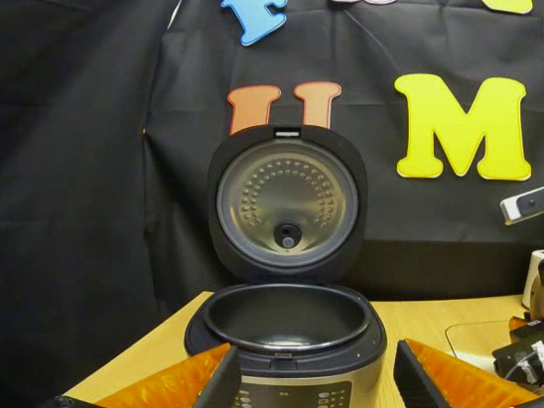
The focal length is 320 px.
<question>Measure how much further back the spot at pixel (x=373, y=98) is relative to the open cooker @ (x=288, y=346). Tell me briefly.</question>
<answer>I'd say 450 millimetres.</answer>
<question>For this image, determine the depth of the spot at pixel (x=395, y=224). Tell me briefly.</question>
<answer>I'd say 678 millimetres.</answer>
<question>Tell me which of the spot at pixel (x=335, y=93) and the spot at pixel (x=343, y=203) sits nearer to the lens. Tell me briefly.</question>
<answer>the spot at pixel (x=343, y=203)</answer>
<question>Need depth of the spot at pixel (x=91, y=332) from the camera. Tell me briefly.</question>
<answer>About 730 millimetres from the camera.</answer>
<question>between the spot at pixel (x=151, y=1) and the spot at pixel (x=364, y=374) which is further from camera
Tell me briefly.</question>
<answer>The spot at pixel (x=151, y=1).</answer>
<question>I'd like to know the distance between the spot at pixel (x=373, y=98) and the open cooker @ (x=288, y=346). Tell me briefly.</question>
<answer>Around 675 millimetres.</answer>
